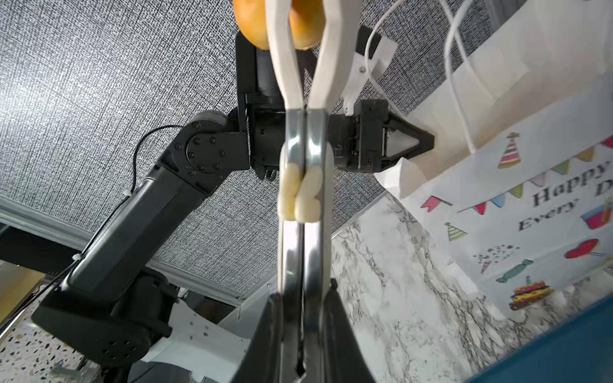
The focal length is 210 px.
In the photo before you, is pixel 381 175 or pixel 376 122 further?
pixel 381 175

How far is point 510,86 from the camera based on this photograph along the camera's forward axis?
199mm

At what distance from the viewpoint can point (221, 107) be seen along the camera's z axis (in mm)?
463

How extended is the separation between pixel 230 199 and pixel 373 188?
417 mm

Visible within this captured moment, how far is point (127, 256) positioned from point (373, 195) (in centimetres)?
59.3

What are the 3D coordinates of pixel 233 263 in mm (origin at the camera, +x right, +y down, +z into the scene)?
(-223, 247, 734)

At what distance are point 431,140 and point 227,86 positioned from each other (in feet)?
1.28

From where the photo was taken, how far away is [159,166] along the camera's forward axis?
200 millimetres

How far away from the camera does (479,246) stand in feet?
0.69

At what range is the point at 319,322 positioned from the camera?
0.08m

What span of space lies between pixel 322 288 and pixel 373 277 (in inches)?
17.56

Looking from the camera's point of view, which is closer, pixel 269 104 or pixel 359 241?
pixel 269 104

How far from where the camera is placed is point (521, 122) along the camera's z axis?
0.15 metres

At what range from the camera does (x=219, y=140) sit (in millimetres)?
197

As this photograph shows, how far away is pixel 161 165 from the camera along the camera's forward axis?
0.655ft

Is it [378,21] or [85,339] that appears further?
[378,21]

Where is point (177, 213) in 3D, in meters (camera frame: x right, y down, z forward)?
(-0.124, 0.026, 0.218)

